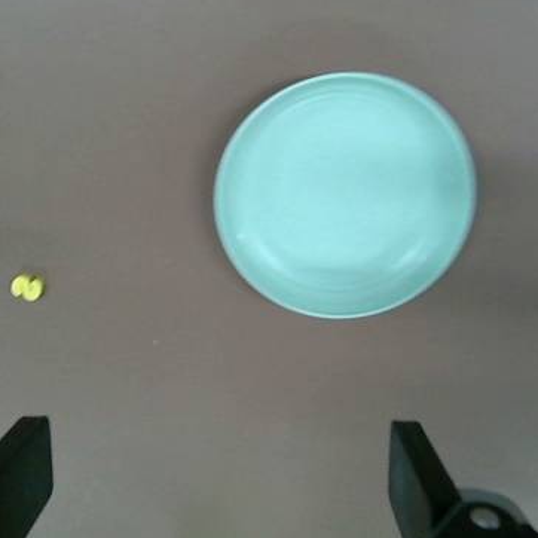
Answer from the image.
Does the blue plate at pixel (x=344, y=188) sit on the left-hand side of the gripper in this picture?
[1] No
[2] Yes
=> 1
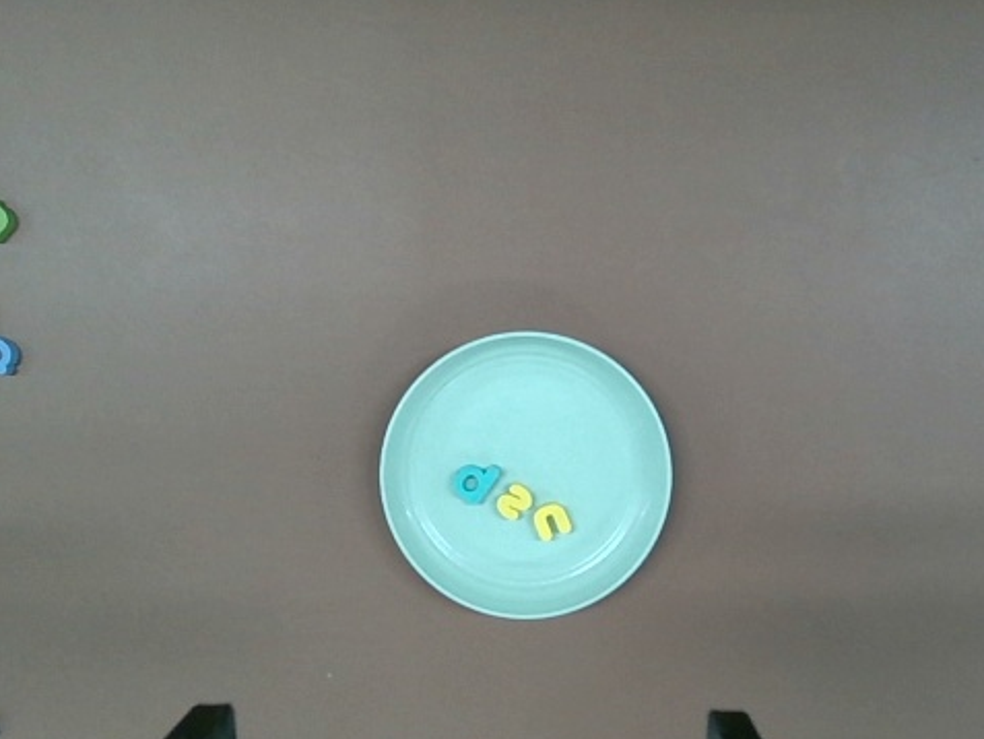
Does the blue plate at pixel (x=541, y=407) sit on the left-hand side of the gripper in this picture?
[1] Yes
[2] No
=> 2
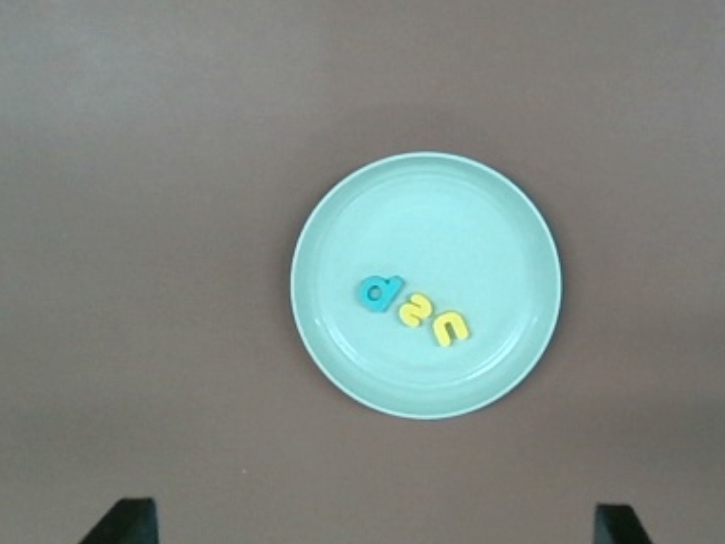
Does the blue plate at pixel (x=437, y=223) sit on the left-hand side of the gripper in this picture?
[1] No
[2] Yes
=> 1
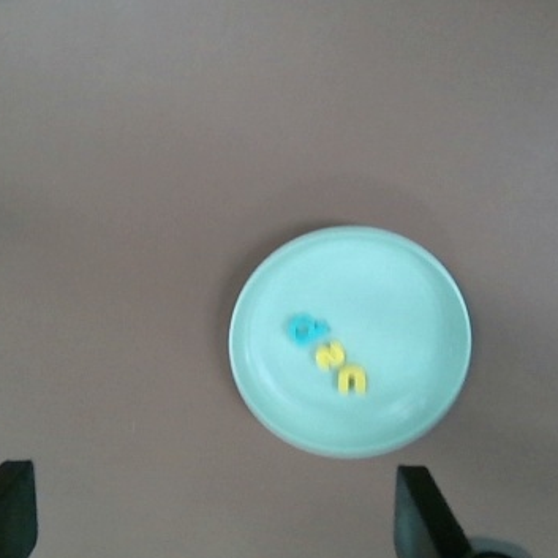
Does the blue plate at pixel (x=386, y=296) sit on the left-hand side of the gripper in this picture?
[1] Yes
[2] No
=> 2
